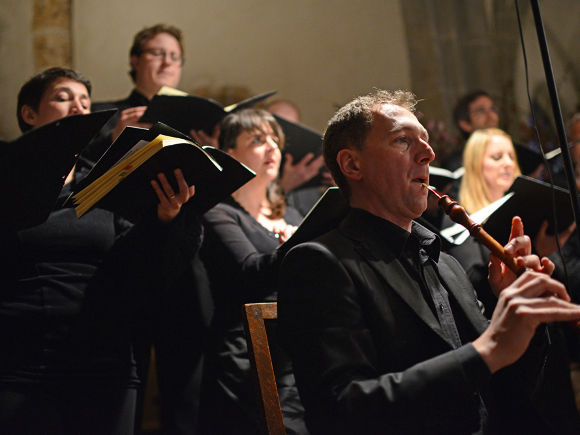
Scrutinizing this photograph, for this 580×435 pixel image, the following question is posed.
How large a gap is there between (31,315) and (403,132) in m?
1.28

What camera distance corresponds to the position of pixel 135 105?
2913 mm

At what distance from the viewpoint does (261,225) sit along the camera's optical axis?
95.8 inches

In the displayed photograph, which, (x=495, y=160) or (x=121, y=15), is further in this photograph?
(x=121, y=15)

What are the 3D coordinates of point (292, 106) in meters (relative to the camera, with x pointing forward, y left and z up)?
(4.05, -0.02, 0.81)

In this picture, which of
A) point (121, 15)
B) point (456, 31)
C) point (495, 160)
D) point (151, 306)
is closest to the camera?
point (151, 306)

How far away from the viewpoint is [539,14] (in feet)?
5.16

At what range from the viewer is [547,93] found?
563 cm

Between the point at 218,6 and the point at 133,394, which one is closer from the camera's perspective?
the point at 133,394

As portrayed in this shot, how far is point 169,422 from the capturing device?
7.37 feet

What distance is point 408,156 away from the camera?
60.1 inches

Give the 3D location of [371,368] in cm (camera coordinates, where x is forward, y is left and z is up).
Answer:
(121, -18, -33)

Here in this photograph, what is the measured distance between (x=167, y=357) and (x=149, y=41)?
1668 millimetres

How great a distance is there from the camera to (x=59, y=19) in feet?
14.2

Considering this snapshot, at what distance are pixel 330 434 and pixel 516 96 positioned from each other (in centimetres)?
516

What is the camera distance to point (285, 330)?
134cm

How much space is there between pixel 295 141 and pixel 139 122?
934mm

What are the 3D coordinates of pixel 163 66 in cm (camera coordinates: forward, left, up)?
(297, 67, 80)

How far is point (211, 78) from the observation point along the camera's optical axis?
4.86 meters

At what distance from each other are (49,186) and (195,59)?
138 inches

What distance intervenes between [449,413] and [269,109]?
323 centimetres

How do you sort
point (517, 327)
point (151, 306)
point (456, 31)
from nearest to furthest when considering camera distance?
point (517, 327), point (151, 306), point (456, 31)

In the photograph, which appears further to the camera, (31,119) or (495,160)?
(495,160)
